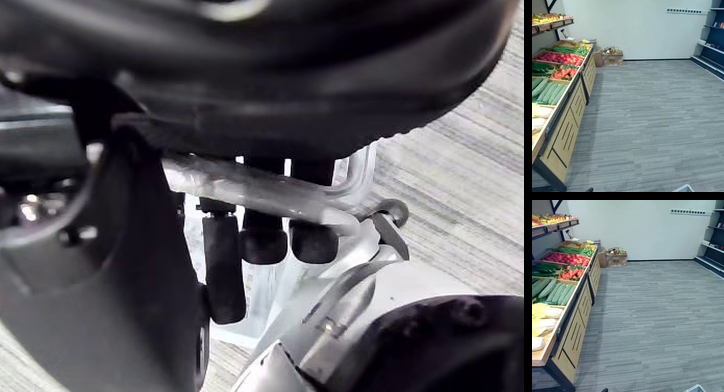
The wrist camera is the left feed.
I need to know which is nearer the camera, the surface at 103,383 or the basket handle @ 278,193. the surface at 103,383
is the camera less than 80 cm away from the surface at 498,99 Yes
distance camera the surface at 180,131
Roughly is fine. Maybe 6 cm.
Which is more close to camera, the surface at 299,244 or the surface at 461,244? That would be the surface at 299,244.
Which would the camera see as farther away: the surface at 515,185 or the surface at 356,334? I think the surface at 515,185.
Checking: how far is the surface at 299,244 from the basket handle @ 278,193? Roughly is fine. The distance is about 2 cm.
